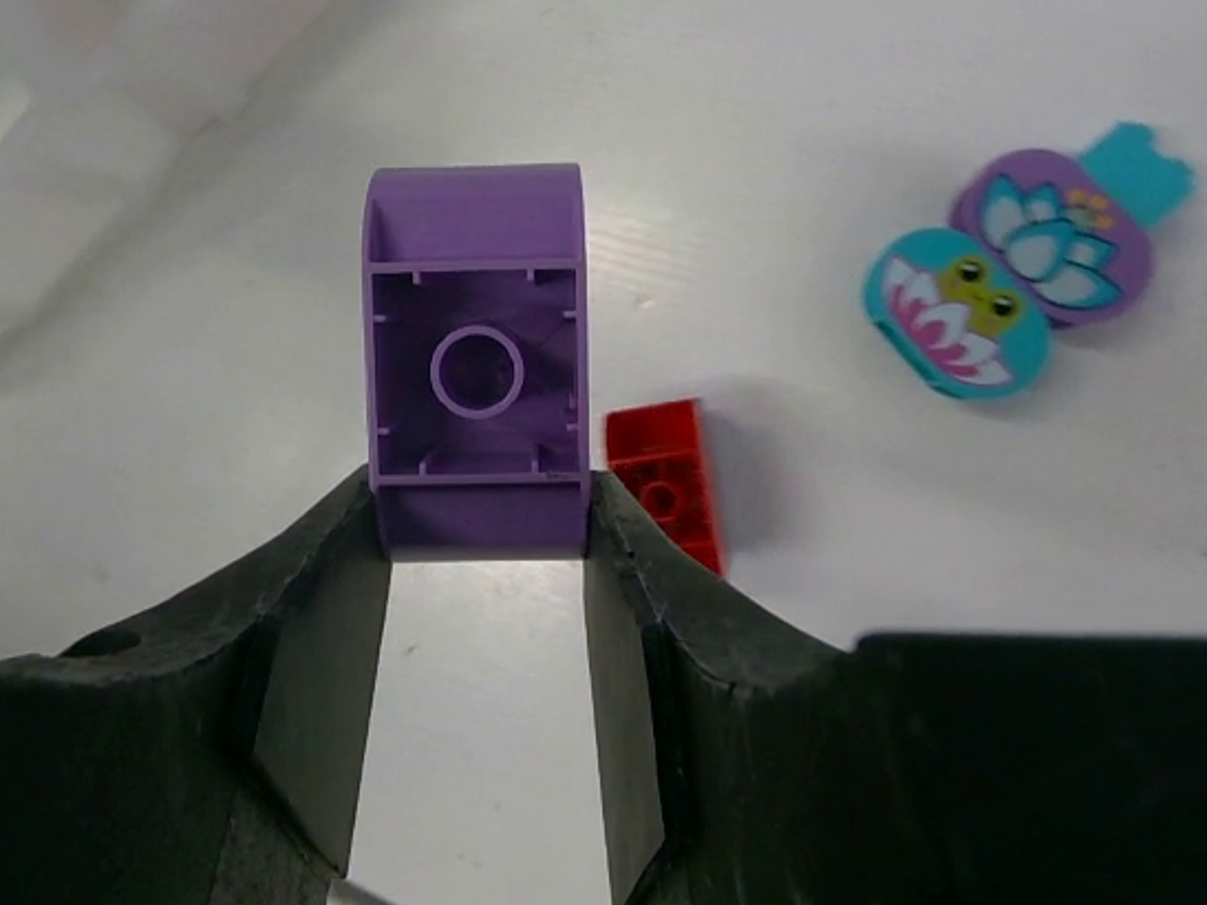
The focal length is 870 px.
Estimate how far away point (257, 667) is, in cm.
7.4
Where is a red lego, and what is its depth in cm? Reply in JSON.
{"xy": [649, 440], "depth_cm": 29.3}
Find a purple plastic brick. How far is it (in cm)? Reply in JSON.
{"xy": [473, 250], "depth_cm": 12.2}
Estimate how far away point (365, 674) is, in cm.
12.3
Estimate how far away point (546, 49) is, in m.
0.357
